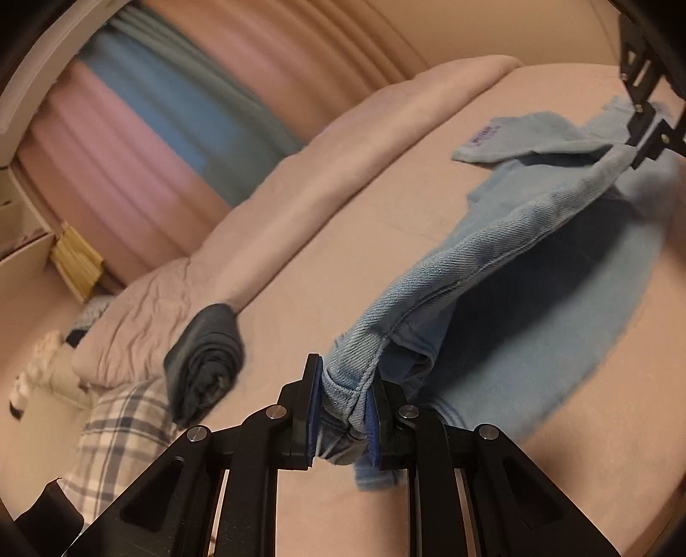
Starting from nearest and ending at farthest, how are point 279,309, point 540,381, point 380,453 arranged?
point 380,453
point 540,381
point 279,309

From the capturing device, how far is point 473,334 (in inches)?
8.01

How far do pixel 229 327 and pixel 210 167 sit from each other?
1027 mm

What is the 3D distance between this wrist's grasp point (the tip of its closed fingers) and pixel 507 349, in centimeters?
13.8

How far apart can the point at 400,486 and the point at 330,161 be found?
63.1 cm

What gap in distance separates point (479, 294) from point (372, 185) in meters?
0.396

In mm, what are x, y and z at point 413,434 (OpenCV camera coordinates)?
(21, 43, 70)

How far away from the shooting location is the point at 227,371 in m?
0.390

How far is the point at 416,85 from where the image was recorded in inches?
25.80

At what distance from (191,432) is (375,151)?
0.592 metres

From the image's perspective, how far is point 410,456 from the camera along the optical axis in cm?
6.4

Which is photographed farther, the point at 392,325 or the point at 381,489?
the point at 381,489

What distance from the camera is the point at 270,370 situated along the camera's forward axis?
13.95 inches

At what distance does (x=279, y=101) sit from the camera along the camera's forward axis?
1.005m

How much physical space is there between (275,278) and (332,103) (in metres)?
1.031

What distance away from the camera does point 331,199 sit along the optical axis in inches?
21.34

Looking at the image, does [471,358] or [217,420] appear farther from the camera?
[217,420]

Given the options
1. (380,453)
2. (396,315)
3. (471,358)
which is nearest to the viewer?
(380,453)

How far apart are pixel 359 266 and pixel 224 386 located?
292 mm

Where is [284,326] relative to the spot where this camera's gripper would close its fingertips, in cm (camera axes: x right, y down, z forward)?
(-9.0, 2.1, 27.5)

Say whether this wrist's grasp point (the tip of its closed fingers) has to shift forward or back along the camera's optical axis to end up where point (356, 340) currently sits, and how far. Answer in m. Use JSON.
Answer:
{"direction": "back", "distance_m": 0.027}

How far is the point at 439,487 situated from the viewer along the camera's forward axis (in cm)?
4.8

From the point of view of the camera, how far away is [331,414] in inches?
4.20

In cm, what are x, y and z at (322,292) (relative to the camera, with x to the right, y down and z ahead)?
(-3.1, 0.3, 39.7)

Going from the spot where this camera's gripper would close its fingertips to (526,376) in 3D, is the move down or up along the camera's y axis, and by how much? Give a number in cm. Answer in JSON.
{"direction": "down", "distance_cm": 2.9}

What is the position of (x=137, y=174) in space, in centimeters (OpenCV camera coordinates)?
(-108.5, -61.5, 98.2)

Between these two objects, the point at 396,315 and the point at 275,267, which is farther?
the point at 275,267
